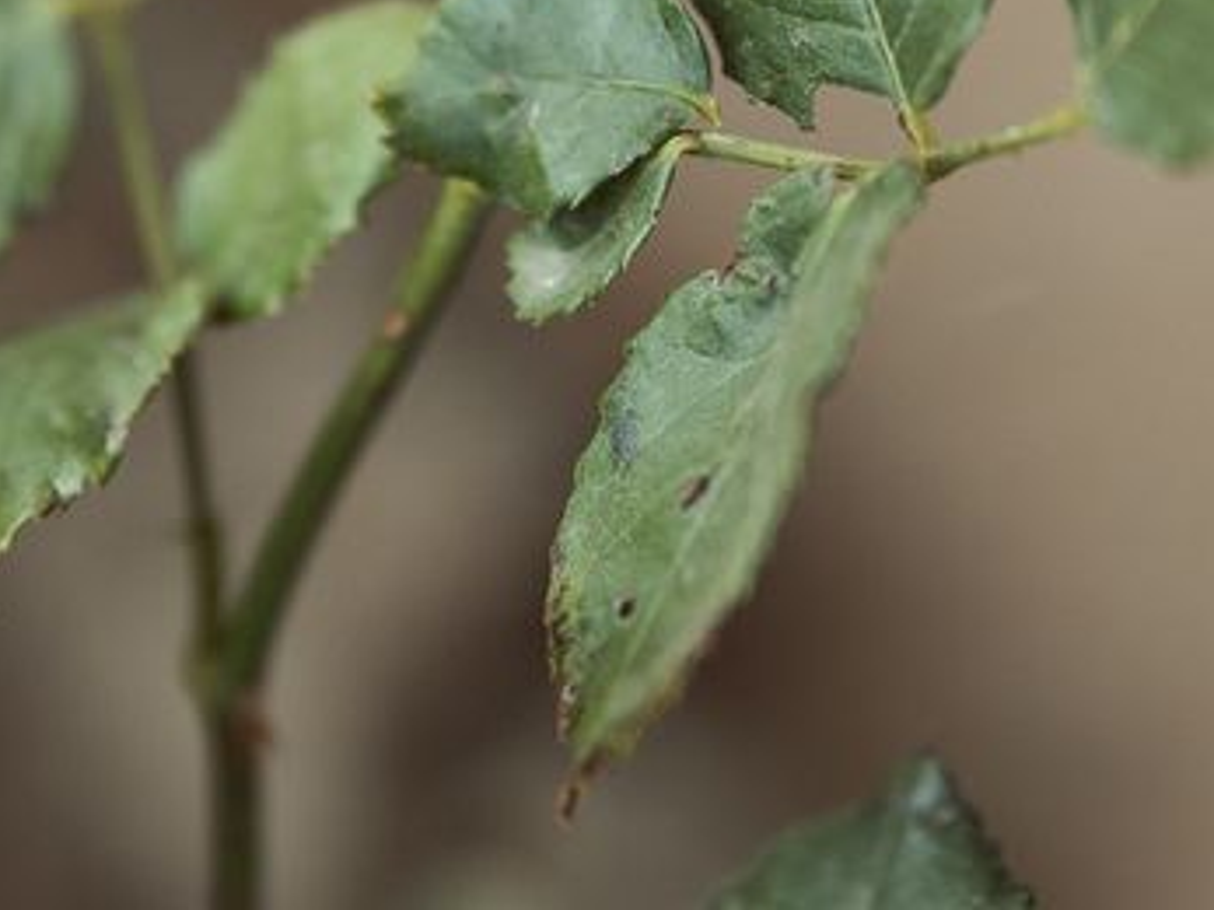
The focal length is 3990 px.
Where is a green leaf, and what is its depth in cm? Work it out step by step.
Pixel: (704, 453)
Endpoints: (579, 775), (893, 166)
Apparent size = sqrt((893 - 579)**2 + (775 - 166)**2) = 685 px
Actual size ~ 4.8 cm
Distance from the camera = focal length * actual size / apparent size = 3990 * 4.8 / 685 = 28.0 cm
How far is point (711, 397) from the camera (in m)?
0.285
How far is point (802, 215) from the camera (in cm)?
29.1
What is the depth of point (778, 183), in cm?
29.3
